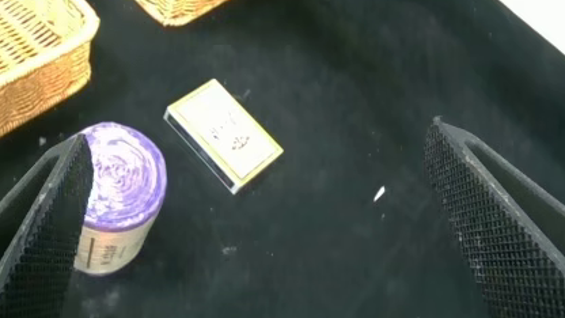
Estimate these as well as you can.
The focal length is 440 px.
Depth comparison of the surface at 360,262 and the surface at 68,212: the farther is the surface at 360,262.
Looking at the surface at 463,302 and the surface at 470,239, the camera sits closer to the surface at 470,239.
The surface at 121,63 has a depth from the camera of 0.397 m.
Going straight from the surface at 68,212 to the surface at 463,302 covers 0.420 m.
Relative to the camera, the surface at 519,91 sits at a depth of 0.648 m.
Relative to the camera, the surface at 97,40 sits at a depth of 0.398 m.
